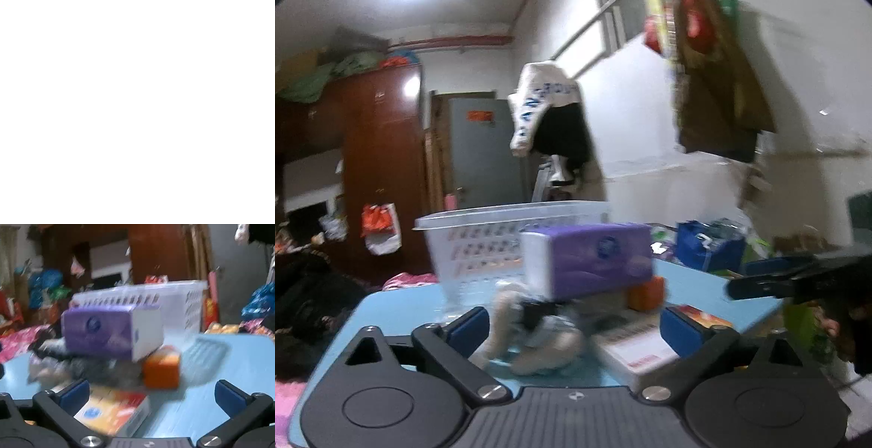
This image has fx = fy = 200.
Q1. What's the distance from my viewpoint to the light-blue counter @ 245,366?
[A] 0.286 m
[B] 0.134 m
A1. A

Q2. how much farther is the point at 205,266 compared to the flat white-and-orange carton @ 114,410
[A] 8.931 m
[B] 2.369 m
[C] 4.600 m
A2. B

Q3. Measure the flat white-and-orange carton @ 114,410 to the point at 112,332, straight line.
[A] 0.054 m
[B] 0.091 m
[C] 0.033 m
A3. B

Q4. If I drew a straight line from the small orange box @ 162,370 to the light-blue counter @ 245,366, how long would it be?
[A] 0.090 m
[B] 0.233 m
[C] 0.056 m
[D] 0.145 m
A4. D

